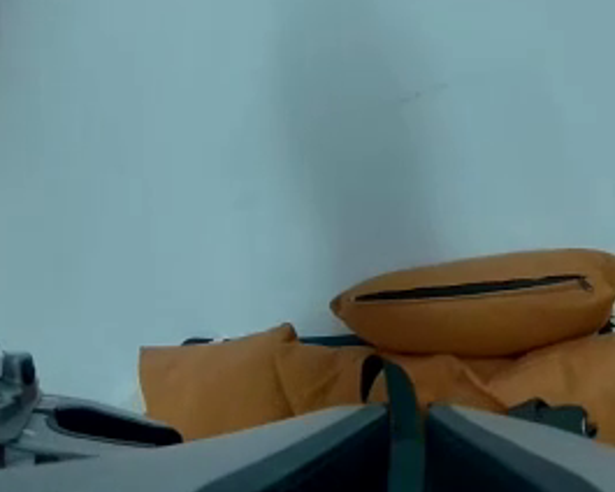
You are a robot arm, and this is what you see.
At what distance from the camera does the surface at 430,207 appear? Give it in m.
0.493m
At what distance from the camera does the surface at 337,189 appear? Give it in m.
0.568m
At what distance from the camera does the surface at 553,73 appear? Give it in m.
0.338m
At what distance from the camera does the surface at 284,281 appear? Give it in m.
0.704m
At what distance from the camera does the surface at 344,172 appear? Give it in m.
0.551m
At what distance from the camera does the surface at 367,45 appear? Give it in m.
0.461m
